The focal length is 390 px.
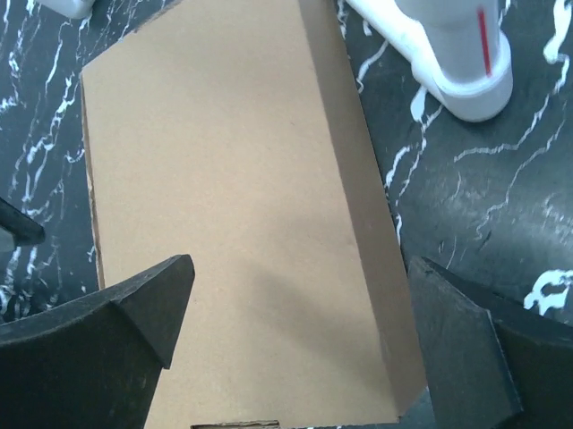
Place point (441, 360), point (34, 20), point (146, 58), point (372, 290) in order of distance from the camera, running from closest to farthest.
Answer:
1. point (441, 360)
2. point (372, 290)
3. point (146, 58)
4. point (34, 20)

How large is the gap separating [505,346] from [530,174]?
0.153m

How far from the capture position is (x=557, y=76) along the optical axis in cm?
18.8

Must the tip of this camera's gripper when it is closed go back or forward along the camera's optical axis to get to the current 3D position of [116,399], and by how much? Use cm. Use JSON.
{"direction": "back", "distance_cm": 5.3}

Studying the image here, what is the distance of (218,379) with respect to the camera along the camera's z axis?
0.688 feet

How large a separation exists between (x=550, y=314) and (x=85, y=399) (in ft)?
0.651

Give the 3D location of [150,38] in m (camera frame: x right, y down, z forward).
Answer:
(-0.088, -0.116, 0.263)

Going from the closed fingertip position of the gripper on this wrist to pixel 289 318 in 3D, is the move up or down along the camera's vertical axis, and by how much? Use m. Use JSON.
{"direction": "down", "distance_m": 0.032}

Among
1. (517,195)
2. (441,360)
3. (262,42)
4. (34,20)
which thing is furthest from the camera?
(34,20)

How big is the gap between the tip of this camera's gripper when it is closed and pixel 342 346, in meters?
0.052

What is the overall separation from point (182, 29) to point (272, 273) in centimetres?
16.5

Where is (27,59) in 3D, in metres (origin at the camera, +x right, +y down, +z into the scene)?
(-0.302, -0.182, 0.478)

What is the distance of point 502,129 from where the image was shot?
0.200m

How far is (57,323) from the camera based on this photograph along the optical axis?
8.5 cm

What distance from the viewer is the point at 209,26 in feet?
0.772

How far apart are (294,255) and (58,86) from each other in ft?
1.253

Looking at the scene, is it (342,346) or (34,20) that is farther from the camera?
(34,20)

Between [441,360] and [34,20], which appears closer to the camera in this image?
[441,360]

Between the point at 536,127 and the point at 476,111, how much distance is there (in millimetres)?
38

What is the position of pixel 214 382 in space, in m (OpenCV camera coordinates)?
(-0.038, 0.090, 0.211)

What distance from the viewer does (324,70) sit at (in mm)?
208

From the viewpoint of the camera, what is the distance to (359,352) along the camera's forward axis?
0.169m

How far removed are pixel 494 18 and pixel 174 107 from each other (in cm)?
18.4

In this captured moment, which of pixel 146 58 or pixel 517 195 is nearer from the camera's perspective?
pixel 517 195

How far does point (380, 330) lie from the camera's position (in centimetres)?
16.7

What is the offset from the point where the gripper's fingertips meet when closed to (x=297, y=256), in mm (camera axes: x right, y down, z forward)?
(1, 2, 42)

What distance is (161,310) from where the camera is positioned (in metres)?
0.123
